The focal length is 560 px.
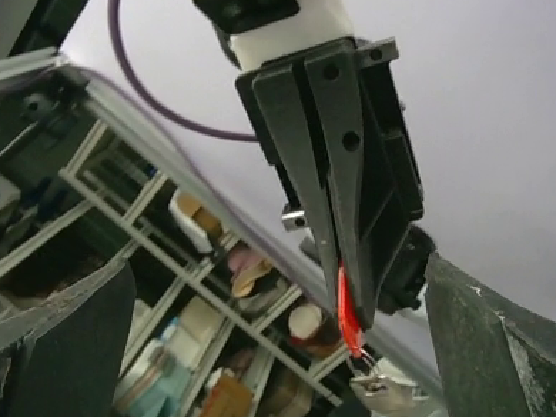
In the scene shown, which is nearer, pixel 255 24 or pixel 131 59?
pixel 255 24

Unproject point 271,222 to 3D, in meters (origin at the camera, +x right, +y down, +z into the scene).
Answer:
(-0.010, 0.022, 0.943)

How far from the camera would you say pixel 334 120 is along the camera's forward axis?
0.25 metres

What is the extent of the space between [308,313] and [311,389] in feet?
1.52

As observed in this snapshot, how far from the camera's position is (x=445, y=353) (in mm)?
127

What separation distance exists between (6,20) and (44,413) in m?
3.27

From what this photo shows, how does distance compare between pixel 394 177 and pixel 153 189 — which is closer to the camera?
pixel 394 177

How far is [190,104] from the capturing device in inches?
35.34

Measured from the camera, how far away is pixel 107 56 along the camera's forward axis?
90.0cm

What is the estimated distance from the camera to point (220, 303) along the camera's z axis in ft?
9.36

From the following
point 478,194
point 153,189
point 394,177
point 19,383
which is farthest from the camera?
point 153,189

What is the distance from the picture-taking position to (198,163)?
0.94 m

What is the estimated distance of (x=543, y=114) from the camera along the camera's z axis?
769 mm

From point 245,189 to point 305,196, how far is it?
0.68 m

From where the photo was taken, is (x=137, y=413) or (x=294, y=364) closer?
(x=137, y=413)

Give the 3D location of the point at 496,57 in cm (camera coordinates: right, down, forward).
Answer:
(30.1, -20.7, 75.2)

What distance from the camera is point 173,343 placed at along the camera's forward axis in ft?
8.60

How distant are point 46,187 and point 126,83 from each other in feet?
7.65

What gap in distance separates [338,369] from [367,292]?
2.70m

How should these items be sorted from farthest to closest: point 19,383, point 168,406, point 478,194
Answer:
point 168,406 > point 478,194 > point 19,383

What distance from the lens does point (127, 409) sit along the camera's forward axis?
2.39 meters

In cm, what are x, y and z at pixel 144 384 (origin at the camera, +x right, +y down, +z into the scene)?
(-55.0, 72.8, 235.4)

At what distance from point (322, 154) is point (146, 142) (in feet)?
2.31
